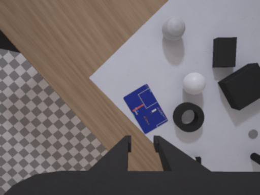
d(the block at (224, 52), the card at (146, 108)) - 17.6 cm
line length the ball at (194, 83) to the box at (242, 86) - 9.6 cm
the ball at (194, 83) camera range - 30.1 cm
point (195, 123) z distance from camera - 33.3 cm
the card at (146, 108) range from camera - 34.2 cm
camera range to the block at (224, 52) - 31.7 cm
